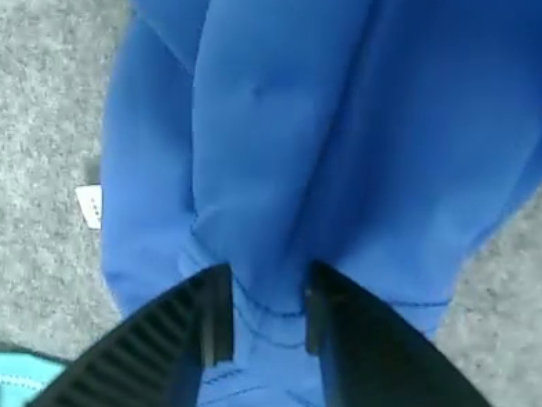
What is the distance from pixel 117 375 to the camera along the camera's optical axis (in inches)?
3.88

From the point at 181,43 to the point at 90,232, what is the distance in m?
0.061

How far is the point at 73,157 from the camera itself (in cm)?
17.0

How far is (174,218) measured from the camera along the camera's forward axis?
0.163 metres

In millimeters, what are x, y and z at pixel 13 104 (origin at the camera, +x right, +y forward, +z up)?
(-69, 165, 26)

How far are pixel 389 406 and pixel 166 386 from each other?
33mm

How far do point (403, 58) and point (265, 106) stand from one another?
0.101ft

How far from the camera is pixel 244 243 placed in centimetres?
14.3

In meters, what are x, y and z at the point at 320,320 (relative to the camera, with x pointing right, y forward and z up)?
(0.009, 0.122, -0.022)

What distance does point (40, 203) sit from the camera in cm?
17.5

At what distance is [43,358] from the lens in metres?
0.195

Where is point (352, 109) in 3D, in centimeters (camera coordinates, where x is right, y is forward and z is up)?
(1.8, 13.6, 2.0)

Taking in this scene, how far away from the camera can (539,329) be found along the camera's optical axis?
6.73 inches

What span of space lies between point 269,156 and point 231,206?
1.5 centimetres

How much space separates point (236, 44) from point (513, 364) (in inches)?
4.55

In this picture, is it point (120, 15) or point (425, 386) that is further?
point (120, 15)

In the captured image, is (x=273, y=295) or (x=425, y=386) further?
(x=273, y=295)

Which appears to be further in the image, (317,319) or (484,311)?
(484,311)

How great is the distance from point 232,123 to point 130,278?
6.2 centimetres

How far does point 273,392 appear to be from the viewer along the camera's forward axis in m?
0.163

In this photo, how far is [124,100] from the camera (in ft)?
0.518
